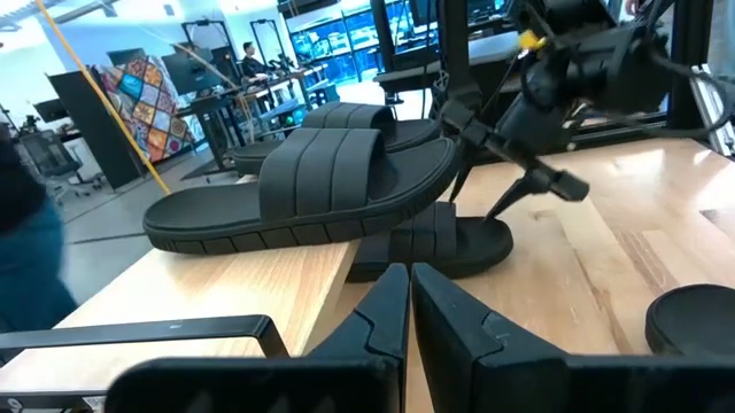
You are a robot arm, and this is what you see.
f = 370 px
depth at point column 163, row 267:
28.9 cm
distance camera to point column 124, row 227:
373.3 cm
3D dist point column 48, row 376 to point column 124, row 227:
424.9 cm
distance from camera to point column 648, row 280:
35.4 cm
line length point column 648, row 280 to point column 286, row 82:
484.8 cm
point column 420, row 33 distance from viewpoint:
114.2 cm
Distance (point column 449, row 366, point column 163, row 267):
28.3 cm
viewer distance to point column 449, row 366:
6.8 cm
